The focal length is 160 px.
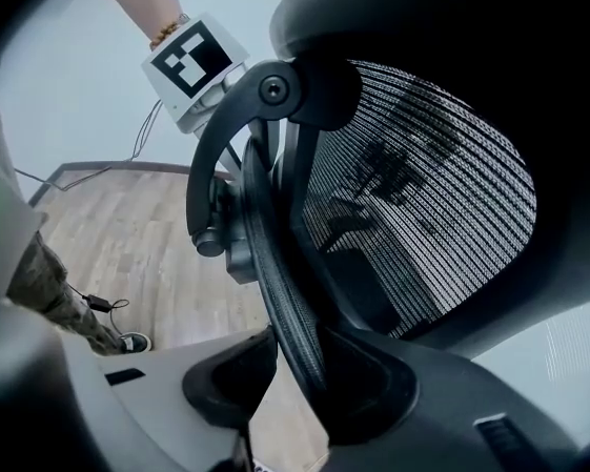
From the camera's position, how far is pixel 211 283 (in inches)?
34.48

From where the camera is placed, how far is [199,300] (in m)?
0.782

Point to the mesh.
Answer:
[424, 189]

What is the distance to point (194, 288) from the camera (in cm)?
80.9

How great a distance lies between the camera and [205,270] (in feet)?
2.972

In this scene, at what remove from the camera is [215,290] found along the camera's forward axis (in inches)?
33.73

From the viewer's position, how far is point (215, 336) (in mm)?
701

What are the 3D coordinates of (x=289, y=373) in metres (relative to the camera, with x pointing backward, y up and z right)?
(-0.692, -0.750, -0.033)

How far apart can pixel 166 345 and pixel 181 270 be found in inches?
16.96

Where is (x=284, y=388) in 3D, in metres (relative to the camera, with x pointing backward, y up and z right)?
(-0.630, -0.801, -0.061)

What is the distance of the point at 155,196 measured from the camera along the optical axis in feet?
3.492

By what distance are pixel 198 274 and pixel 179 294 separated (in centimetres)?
16.4

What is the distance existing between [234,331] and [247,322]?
9.5cm

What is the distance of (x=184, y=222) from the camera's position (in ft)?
3.445

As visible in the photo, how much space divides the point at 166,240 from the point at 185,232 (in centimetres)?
14.0
